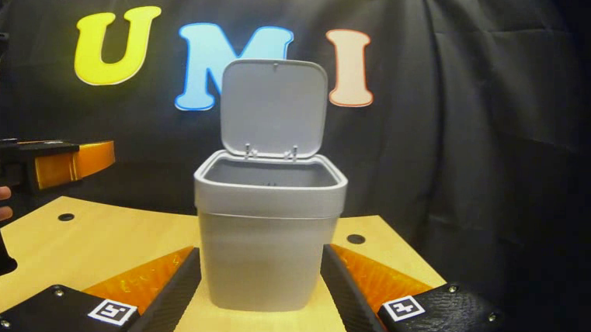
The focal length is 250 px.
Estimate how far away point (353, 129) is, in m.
0.760
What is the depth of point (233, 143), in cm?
46.4
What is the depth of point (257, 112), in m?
0.450
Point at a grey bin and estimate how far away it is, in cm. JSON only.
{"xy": [276, 94], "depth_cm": 44.1}
